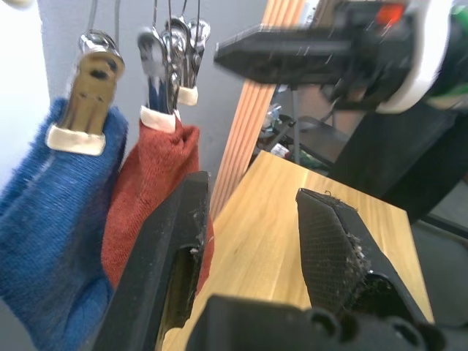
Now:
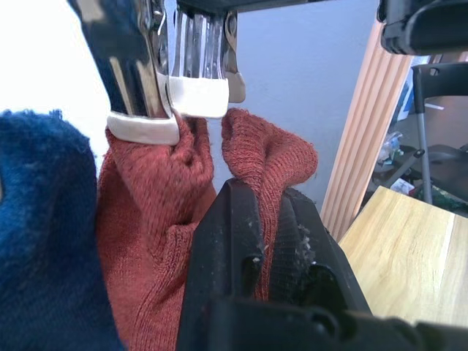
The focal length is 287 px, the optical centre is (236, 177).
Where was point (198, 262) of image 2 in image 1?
on the gripper
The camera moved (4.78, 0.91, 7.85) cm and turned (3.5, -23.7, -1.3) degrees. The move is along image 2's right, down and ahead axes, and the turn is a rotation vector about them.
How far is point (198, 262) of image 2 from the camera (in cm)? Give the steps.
Match in image 1: it moves with the camera, so can't triangulate
Depth by eye ≈ 6.3 cm
